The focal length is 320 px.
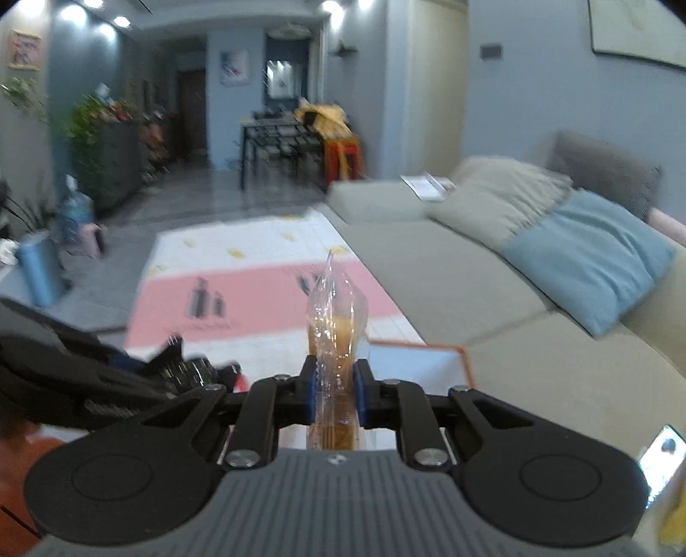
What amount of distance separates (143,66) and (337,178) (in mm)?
3830

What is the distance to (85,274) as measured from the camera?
1613 millimetres

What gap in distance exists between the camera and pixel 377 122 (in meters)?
2.549

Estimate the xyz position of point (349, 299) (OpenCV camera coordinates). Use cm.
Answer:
(0.5, 0.4, 13.9)

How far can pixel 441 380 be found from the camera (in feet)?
1.529

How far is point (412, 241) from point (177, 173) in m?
4.540

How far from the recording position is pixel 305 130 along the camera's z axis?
10.606ft

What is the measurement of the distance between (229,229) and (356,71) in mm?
2667

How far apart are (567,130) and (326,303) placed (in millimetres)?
1454

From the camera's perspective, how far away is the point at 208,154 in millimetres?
4468

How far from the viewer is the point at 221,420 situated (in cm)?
7.9

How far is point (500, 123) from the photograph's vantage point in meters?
1.365

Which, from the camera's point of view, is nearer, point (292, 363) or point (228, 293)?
point (292, 363)

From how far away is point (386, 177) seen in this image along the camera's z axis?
106.64 inches

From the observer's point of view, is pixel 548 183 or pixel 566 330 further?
pixel 548 183

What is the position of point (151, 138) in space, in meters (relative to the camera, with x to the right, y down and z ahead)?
(-3.048, -2.496, 4.224)

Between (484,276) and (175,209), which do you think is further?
(175,209)
